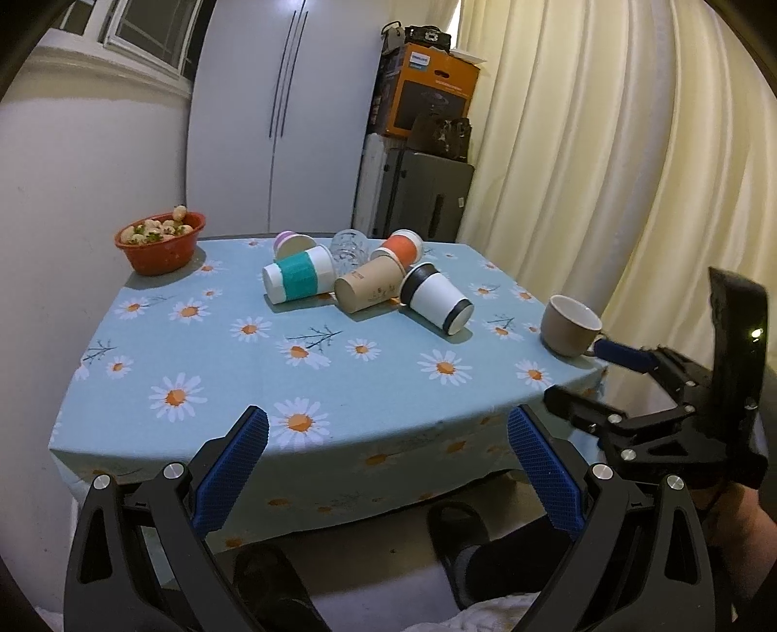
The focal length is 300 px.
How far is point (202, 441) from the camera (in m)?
0.210
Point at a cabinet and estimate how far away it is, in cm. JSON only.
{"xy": [276, 116], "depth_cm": 121.5}
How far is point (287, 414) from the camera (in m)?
0.258
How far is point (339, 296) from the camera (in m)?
0.414
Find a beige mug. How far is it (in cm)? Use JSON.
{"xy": [569, 324], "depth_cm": 38.5}
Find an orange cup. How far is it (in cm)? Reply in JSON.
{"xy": [400, 246], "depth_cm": 51.8}
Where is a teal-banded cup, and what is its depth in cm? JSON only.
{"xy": [300, 274], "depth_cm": 38.3}
